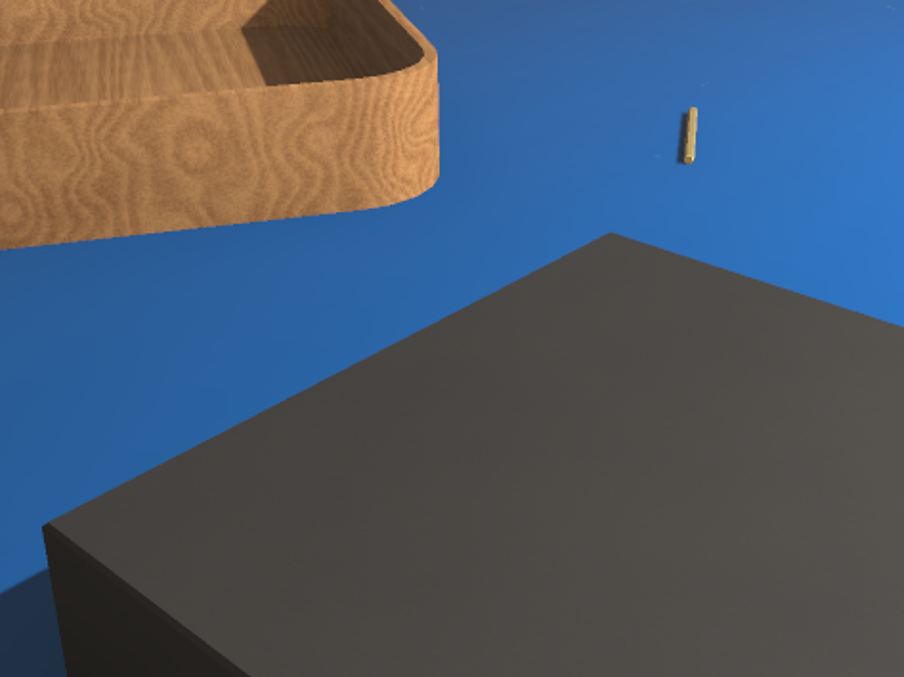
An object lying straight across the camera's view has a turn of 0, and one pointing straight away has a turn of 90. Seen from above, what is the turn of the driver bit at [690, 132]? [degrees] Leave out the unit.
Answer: 79
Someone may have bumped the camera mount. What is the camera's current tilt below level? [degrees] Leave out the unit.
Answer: 29
